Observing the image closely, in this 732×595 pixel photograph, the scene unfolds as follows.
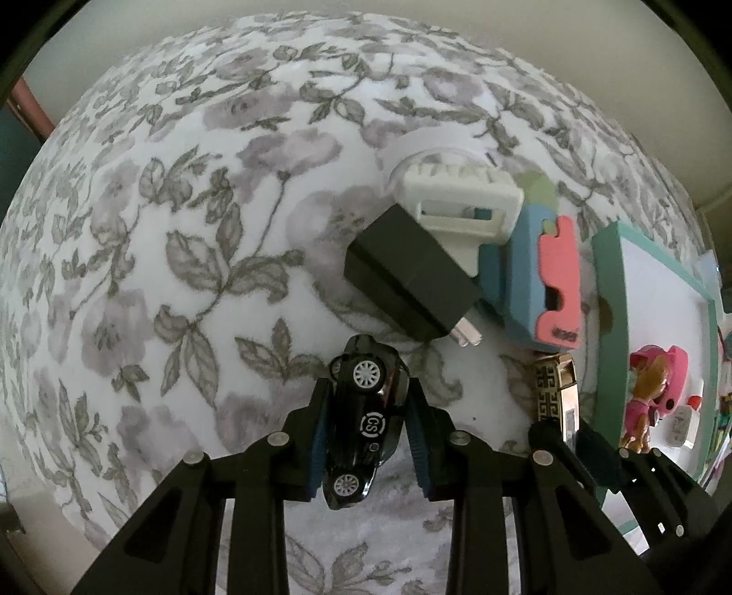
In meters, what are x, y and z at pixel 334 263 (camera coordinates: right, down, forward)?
(-0.015, -0.026, 0.140)

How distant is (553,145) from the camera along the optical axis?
172 mm

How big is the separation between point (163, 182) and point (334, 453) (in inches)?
7.97

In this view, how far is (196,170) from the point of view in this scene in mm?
147

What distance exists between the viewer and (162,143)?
15.1 centimetres

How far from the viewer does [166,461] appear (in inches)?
4.43

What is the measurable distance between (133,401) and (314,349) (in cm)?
11.8

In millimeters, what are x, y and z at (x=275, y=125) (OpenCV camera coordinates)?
(-62, -133, 157)

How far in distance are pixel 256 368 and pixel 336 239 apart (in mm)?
77

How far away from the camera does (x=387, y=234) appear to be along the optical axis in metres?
0.102

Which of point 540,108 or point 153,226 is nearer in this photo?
point 153,226

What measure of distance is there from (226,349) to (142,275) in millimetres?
79

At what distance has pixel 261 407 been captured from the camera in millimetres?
124

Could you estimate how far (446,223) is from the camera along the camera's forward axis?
11.8cm

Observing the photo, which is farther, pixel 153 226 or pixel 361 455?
pixel 153 226

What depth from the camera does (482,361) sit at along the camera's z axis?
0.442ft

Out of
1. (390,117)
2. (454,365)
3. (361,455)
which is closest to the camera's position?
(361,455)

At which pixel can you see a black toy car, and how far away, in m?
(363,419), 0.096 m
